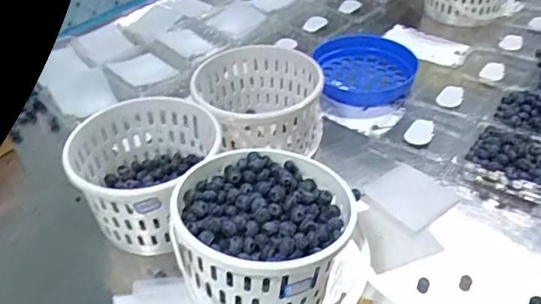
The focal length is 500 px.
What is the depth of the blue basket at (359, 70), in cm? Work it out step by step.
Edge pixels: (312, 57), (416, 57)
Physical span ≈ 18.2 cm
Span in the image = 416 − 312 = 104 px
Depth = focal length × physical span ÷ span in the image = 500 × 18.2 ÷ 104 = 87.5 cm
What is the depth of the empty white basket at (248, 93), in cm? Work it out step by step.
Edge pixels: (189, 85), (323, 85)
Physical span ≈ 19.3 cm
Span in the image = 323 − 189 = 134 px
Depth = focal length × physical span ÷ span in the image = 500 × 19.3 ÷ 134 = 72.0 cm
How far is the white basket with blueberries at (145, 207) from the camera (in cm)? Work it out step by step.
Edge pixels: (62, 148), (220, 148)
Physical span ≈ 19.5 cm
Span in the image = 220 − 62 = 158 px
Depth = focal length × physical span ÷ span in the image = 500 × 19.5 ÷ 158 = 61.7 cm
